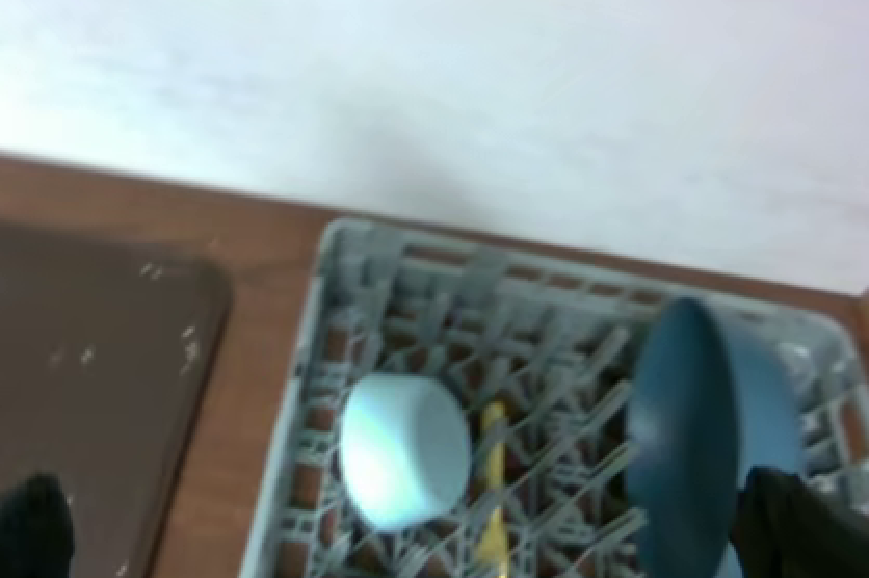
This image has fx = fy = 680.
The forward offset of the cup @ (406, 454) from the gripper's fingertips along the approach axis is 30 centimetres.
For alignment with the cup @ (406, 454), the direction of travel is right.
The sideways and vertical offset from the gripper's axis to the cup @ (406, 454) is 1 centimetre to the right and 23 centimetres down.
